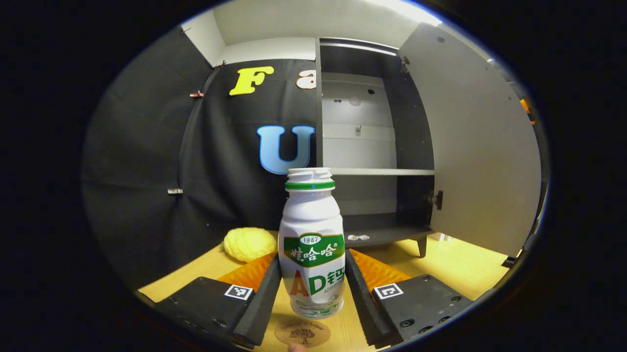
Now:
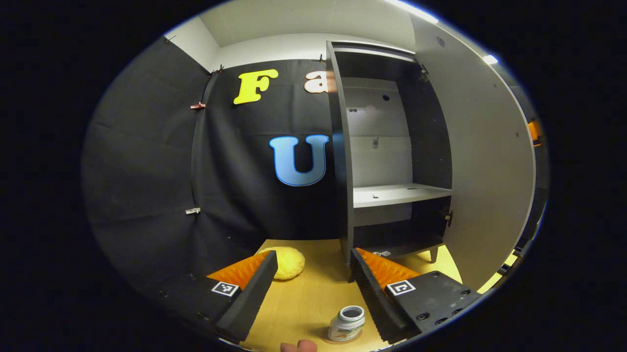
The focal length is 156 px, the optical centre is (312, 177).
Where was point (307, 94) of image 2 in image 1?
[298, 89]
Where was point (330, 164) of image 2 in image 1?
[313, 153]
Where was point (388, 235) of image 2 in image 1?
[369, 222]
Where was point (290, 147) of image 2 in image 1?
[276, 135]
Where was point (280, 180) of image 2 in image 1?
[263, 167]
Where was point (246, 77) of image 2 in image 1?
[244, 72]
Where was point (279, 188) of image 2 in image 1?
[262, 175]
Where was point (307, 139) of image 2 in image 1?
[294, 129]
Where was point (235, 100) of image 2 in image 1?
[231, 92]
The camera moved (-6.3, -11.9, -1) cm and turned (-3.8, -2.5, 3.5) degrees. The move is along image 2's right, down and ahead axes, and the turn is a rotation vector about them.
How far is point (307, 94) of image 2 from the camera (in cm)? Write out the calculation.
Match in image 1: (298, 89)
Lens distortion: too large to triangulate
Estimated depth ≈ 82.5 cm
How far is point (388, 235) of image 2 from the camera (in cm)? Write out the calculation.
Match in image 1: (369, 222)
Lens distortion: too large to triangulate
Estimated depth ≈ 51.4 cm
